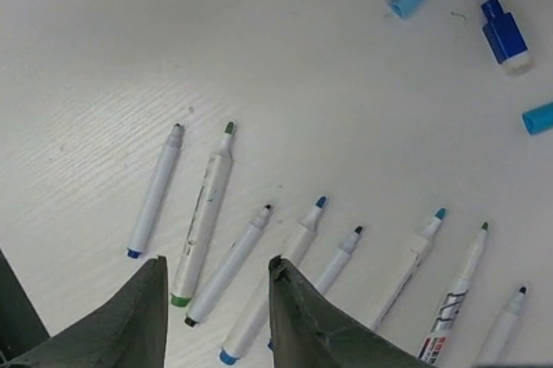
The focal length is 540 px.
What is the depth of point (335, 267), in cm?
30.7
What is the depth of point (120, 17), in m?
0.33
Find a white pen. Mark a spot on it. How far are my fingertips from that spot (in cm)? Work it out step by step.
Where the fingertips would meet: pixel (218, 265), depth ≈ 14.9 cm
White pen: pixel (220, 161), depth ≈ 31.4 cm
Forward = object depth − fingertip depth = 31.4 − 14.9 = 16.5 cm
Right of the fingertips ≈ -0.1 cm
Down from the fingertips ≈ -4.1 cm
Straight-line distance = √(forward² + right² + down²) = √(16.5² + (-0.1)² + (-4.1)²) = 17.0 cm
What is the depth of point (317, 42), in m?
0.31
